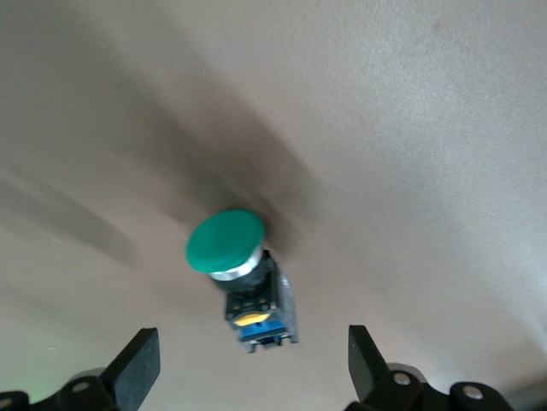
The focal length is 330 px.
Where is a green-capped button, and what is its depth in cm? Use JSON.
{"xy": [225, 240], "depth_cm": 15.4}
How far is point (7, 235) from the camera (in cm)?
16.9
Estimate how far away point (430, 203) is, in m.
0.17
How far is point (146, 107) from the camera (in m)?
0.14
